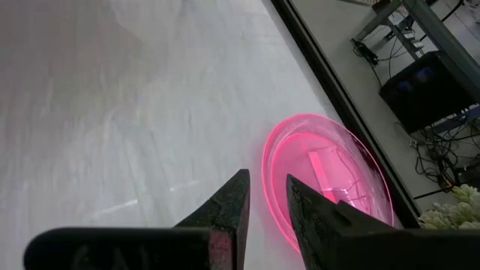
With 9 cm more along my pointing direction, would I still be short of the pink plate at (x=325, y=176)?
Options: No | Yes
Yes
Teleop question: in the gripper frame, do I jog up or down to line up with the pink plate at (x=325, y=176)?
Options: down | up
down
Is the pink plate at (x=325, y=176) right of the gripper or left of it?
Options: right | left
right
